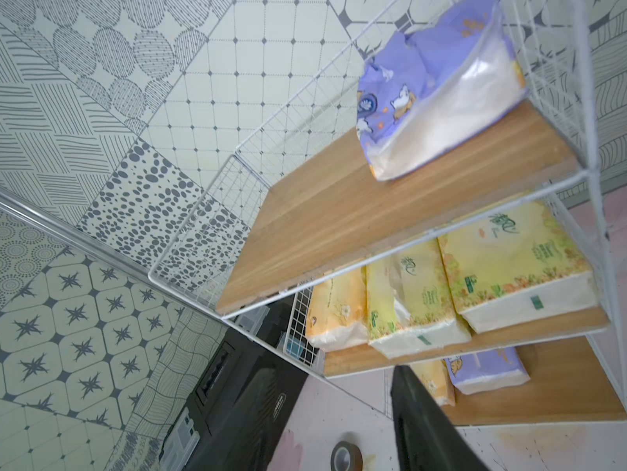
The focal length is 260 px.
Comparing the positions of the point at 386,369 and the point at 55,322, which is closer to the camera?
the point at 386,369

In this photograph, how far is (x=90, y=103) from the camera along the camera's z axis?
1.638ft

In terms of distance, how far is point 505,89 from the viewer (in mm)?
135

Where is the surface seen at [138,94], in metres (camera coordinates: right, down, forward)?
(-0.303, -0.229, 0.476)

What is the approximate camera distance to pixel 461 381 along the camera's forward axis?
0.387 metres

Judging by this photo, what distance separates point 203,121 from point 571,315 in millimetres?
563

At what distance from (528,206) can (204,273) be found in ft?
2.602

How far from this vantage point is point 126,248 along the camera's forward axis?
77.2 cm

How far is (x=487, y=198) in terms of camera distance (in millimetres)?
129

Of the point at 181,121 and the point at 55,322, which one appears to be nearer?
the point at 181,121

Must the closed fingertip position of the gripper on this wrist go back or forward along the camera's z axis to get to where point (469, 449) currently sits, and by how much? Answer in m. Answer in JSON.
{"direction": "back", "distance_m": 0.035}

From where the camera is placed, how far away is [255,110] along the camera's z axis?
467 millimetres

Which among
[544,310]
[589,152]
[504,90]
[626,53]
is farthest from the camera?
[626,53]

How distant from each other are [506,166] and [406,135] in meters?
0.056

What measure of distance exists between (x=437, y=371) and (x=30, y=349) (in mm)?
832

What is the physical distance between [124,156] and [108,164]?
0.049 m

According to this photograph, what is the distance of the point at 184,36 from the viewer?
0.406m

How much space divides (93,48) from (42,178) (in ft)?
1.187

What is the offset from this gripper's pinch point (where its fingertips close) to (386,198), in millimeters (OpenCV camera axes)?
(45, -74, 88)

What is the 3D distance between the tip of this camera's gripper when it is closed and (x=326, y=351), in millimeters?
274

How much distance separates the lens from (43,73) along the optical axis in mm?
474

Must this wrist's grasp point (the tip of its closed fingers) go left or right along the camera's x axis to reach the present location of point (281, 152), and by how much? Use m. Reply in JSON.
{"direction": "left", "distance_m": 0.069}

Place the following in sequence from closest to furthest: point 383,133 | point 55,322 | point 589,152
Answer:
1. point 589,152
2. point 383,133
3. point 55,322

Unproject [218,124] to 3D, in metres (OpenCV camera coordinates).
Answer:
(-0.173, -0.191, 0.493)

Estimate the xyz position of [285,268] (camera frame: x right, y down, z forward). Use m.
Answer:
(-0.023, 0.025, 0.223)

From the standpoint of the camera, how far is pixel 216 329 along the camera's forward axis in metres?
0.943
